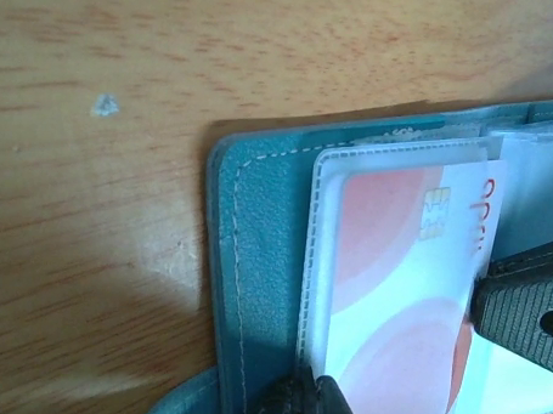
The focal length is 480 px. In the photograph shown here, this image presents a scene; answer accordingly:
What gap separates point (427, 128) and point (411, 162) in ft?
0.050

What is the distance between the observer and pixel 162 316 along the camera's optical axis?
76 mm

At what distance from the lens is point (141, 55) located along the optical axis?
64 mm

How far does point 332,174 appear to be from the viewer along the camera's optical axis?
0.082m

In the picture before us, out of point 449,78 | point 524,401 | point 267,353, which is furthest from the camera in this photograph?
point 524,401

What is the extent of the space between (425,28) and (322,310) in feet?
0.201

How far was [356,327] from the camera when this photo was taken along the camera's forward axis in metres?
0.096

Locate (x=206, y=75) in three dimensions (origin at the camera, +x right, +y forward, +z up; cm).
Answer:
(-1.0, 7.0, 1.9)

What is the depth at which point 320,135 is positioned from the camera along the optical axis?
0.269ft

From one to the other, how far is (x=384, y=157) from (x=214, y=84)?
0.114 feet

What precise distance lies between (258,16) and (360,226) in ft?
0.132

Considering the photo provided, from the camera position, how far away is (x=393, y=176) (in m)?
0.090

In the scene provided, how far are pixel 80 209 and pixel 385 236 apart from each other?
0.184 feet

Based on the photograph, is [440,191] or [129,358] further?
[440,191]

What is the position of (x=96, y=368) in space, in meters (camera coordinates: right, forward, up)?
(-0.027, 0.071, -0.024)

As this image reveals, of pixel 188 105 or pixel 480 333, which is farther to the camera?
pixel 480 333

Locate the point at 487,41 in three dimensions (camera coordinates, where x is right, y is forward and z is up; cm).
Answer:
(5.1, 11.4, 4.0)

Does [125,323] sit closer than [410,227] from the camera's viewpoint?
Yes

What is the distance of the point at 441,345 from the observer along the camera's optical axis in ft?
0.383

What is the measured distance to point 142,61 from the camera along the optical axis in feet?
0.210

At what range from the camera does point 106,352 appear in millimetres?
71

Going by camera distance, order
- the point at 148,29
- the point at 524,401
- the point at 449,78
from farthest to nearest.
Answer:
the point at 524,401 → the point at 449,78 → the point at 148,29
